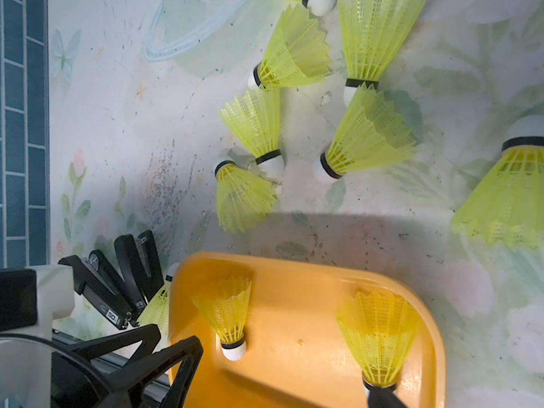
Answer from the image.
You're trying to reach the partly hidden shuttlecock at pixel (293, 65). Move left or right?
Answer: right
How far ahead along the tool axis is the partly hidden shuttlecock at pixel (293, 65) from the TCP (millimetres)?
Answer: 242 millimetres
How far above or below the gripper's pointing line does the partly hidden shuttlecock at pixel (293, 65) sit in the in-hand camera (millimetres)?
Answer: up 81 millimetres
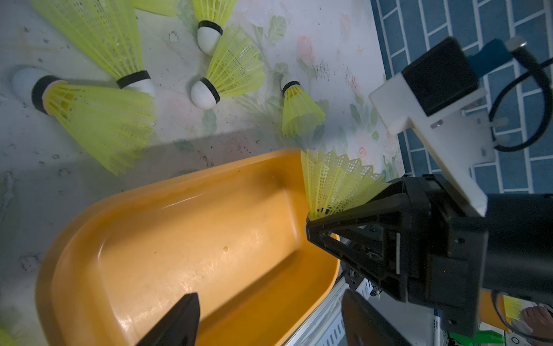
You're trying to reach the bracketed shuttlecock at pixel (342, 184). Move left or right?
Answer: right
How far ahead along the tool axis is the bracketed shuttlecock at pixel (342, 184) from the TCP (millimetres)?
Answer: 82 millimetres
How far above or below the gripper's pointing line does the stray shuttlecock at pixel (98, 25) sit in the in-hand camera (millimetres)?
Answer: up 120 millimetres
